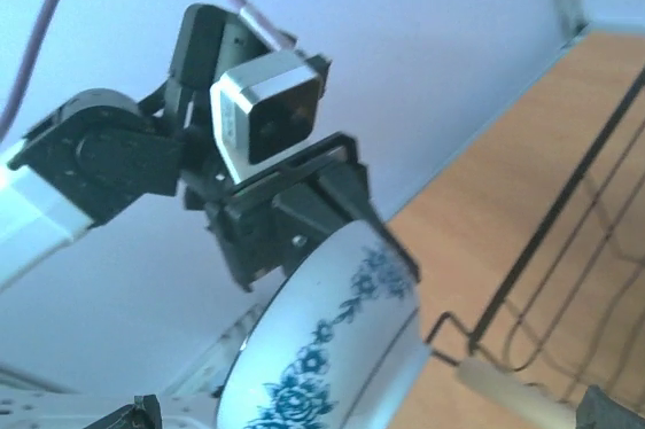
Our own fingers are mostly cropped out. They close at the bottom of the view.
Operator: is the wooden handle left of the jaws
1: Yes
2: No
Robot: 2
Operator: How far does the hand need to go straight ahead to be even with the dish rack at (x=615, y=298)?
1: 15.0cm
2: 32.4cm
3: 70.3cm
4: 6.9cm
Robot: 2
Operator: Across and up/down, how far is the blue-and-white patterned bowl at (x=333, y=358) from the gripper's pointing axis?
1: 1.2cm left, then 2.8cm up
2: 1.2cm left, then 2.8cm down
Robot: 2
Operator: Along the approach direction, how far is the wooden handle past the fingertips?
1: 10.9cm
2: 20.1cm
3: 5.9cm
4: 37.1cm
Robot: 1
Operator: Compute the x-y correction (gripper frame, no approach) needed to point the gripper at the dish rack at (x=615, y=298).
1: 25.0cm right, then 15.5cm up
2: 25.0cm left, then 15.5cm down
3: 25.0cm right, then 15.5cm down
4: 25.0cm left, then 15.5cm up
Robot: 3
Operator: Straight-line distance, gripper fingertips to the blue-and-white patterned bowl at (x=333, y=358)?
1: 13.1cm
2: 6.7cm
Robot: 2
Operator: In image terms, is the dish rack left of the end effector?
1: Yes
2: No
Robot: 2
